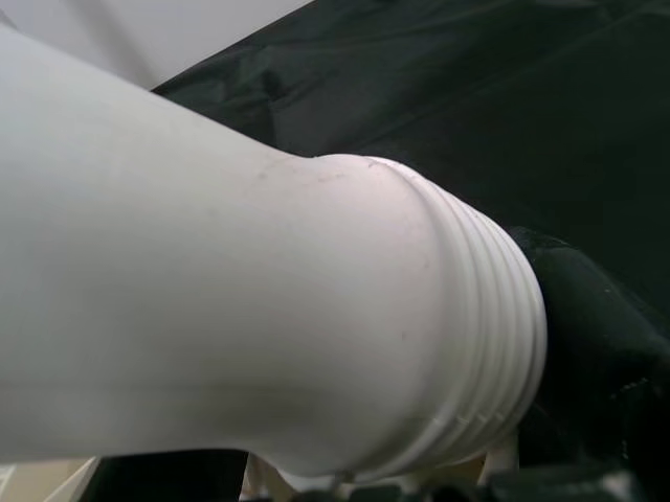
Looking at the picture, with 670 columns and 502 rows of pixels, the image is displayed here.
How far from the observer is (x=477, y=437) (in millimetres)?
62

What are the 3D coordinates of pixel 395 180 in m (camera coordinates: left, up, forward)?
(-0.009, 0.010, 0.064)

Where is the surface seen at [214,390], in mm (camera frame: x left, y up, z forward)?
(16, -19, 55)

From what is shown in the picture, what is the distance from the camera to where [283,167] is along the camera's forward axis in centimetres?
6.2

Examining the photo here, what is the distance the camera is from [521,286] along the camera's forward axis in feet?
0.201

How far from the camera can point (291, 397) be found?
60 mm

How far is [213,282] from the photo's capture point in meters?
0.051

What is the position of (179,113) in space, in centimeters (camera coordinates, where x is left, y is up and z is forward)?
(2.2, 1.9, 6.0)

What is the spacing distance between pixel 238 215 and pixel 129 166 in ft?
0.046

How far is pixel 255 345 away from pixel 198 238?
16mm

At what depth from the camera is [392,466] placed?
63 millimetres

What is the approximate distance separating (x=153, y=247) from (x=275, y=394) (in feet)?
0.087

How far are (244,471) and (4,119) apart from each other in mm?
63

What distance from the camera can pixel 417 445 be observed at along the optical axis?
6.1 centimetres

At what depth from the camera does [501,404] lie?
0.199 feet

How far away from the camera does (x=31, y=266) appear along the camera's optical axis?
44 mm

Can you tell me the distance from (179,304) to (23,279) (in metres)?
0.016

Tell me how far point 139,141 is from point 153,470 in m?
0.052
